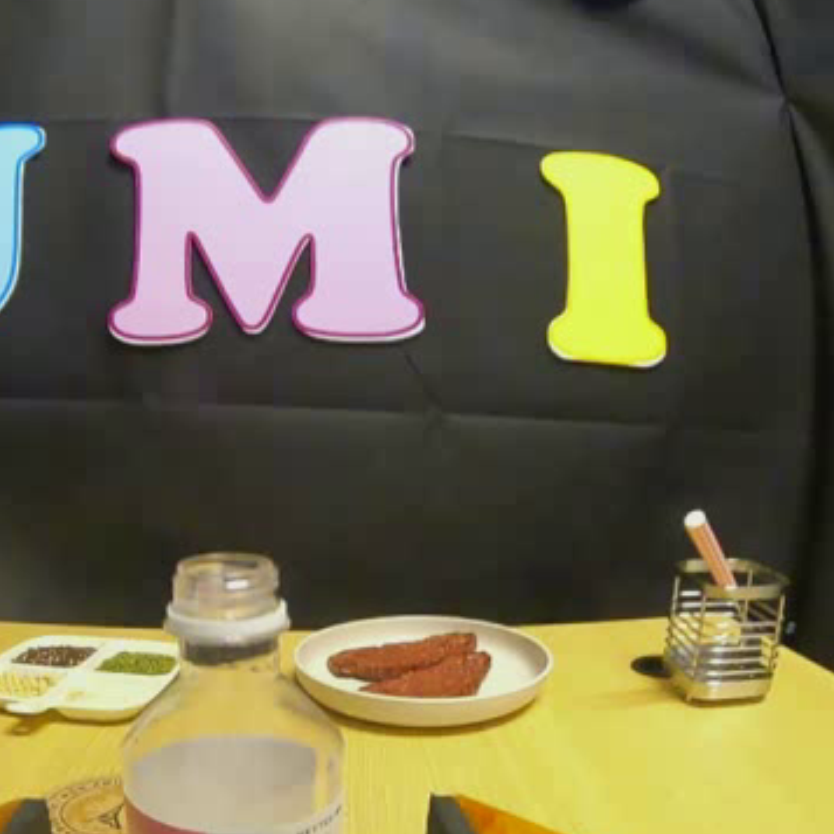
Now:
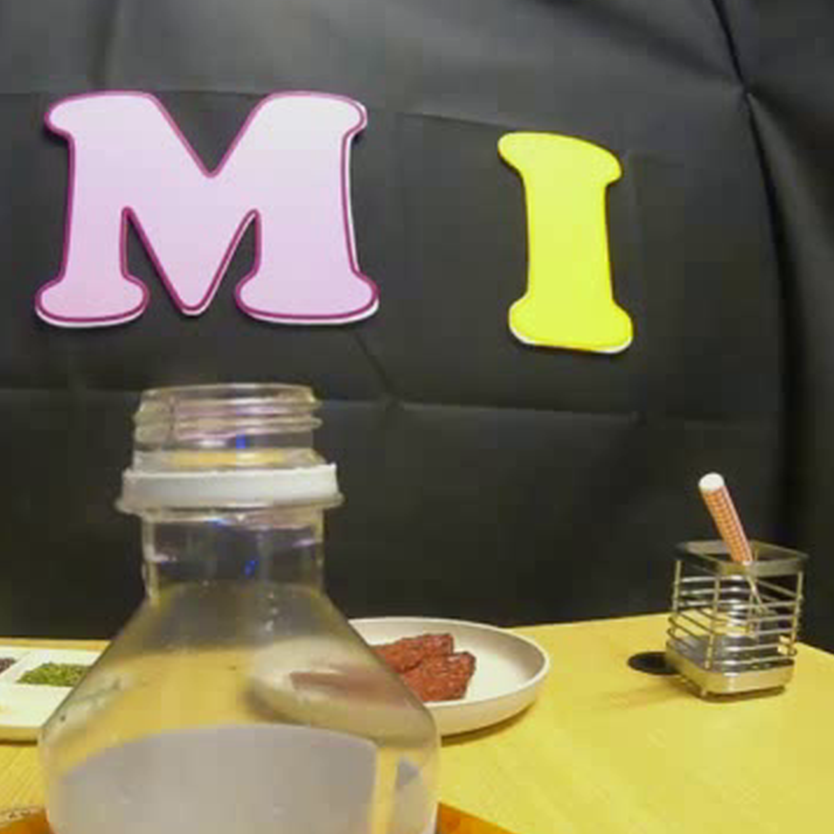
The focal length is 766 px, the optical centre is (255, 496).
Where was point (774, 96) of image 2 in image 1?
[814, 108]
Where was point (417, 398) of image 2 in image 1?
[460, 410]
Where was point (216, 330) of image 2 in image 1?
[274, 348]
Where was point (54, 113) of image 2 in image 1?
[120, 140]
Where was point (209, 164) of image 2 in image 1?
[266, 190]
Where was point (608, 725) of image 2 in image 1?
[599, 723]
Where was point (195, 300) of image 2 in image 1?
[255, 319]
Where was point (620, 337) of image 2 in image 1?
[653, 352]
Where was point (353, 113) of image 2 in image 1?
[402, 137]
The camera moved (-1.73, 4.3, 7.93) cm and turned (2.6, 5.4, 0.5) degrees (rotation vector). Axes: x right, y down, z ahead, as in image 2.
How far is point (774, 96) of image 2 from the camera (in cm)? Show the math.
Match in image 1: (814, 108)
Lens distortion: too large to triangulate
Depth: about 75.0 cm
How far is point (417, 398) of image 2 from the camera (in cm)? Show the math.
Match in image 1: (460, 410)
Lens distortion: too large to triangulate
Depth: about 76.4 cm
